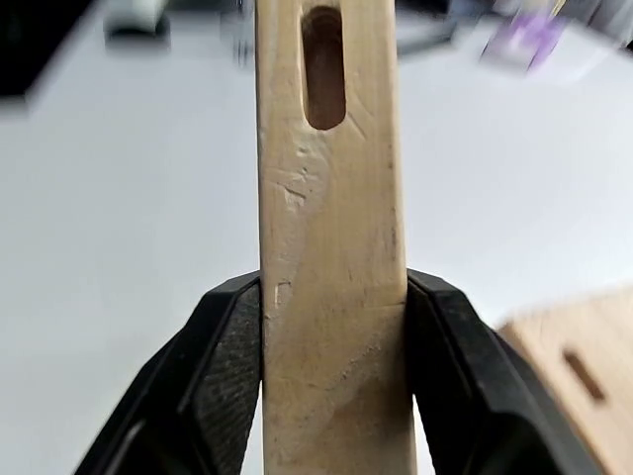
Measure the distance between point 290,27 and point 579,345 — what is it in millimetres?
241

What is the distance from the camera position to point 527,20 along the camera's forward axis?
522 mm

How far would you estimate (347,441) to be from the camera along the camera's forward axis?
0.076 m

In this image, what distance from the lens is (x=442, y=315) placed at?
6.4 centimetres

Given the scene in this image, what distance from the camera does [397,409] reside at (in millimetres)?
76

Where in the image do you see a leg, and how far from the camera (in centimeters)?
(330, 199), 8.0 centimeters

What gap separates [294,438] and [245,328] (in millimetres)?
32

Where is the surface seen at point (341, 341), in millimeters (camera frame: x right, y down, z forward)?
(4, 22, 77)

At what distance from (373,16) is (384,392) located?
10.1cm

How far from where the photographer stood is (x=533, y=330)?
0.201 m

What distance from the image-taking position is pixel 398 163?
0.266 feet

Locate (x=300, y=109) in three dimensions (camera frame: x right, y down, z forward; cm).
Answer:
(-0.7, -4.0, 8.1)

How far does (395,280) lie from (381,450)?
4.3 centimetres

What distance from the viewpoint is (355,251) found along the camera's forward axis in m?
0.078

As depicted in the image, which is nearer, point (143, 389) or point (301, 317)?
point (143, 389)

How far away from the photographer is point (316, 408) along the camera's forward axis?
0.252ft
